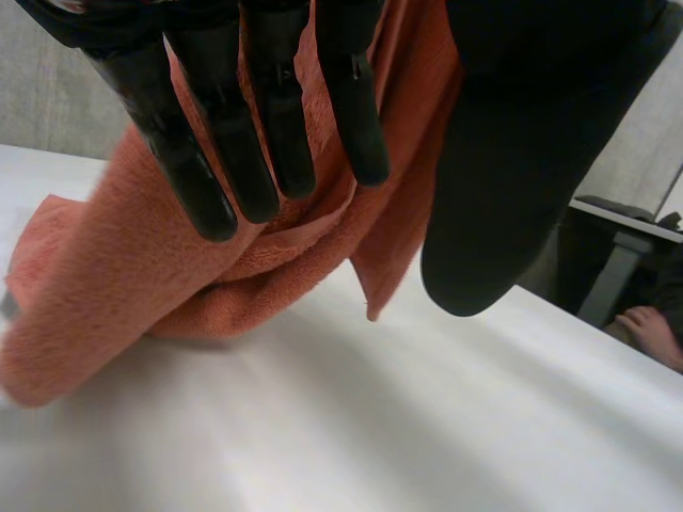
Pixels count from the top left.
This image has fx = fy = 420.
Input: Please tell me the depth of the spot at pixel <42, 142> as seen from the camera.
1) 34.3 cm
2) 62.6 cm
3) 114.3 cm
4) 18.8 cm
Output: 2
Input: Say the depth of the spot at pixel <43, 106>.
1) 160.8 cm
2) 60.9 cm
3) 261.1 cm
4) 99.0 cm
Output: 2
Input: For this image, determine the depth of the spot at pixel <78, 53>.
1) 32.5 cm
2) 17.4 cm
3) 60.9 cm
Output: 3
Input: Farther one, the spot at pixel <12, 198> or the spot at pixel <67, 170>?
1) the spot at pixel <67, 170>
2) the spot at pixel <12, 198>
Output: 1
